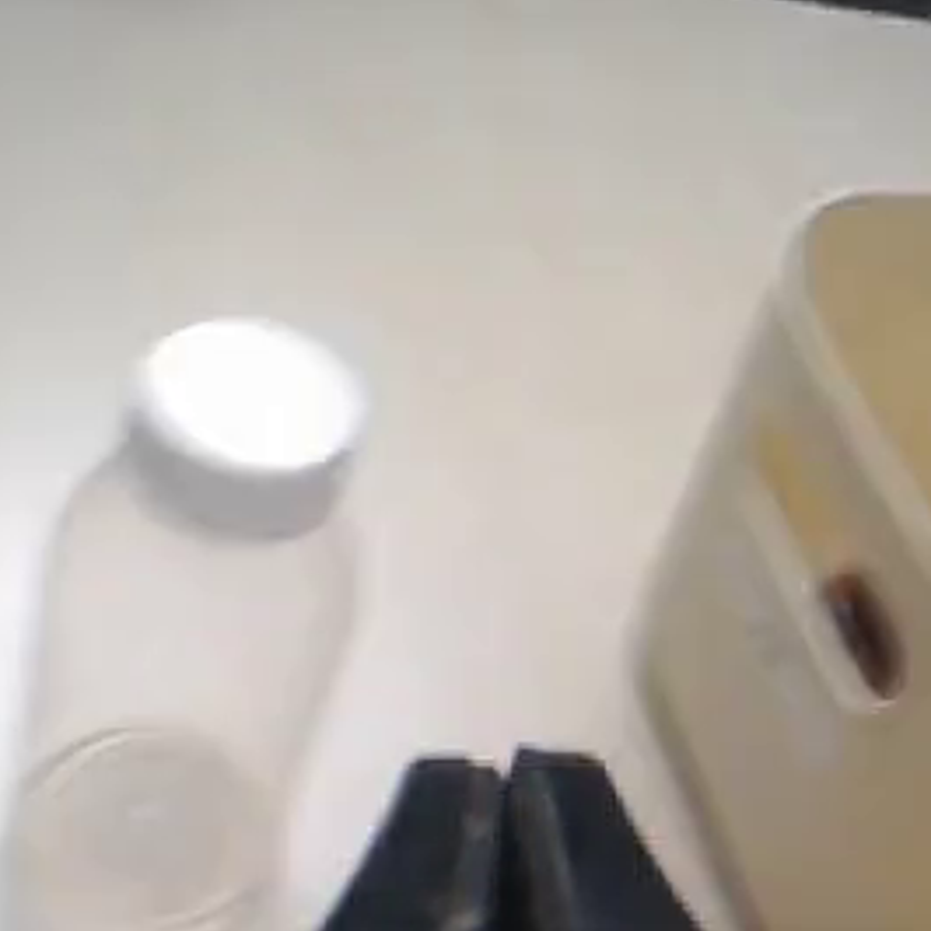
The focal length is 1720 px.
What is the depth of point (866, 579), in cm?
37.8
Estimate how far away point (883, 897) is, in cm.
38.7
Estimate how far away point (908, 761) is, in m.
0.366
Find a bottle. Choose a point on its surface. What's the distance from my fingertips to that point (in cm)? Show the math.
Where the fingertips would meet: at (509, 873), depth ~ 12.0 cm
Bottle: at (197, 561), depth ~ 30.4 cm
Forward = object depth - fingertip depth = 30.4 - 12.0 = 18.4 cm
Right of the fingertips ~ -5.6 cm
Down from the fingertips ~ -0.6 cm
Distance = sqrt(forward**2 + right**2 + down**2) = sqrt(18.4**2 + (-5.6)**2 + (-0.6)**2) = 19.2 cm
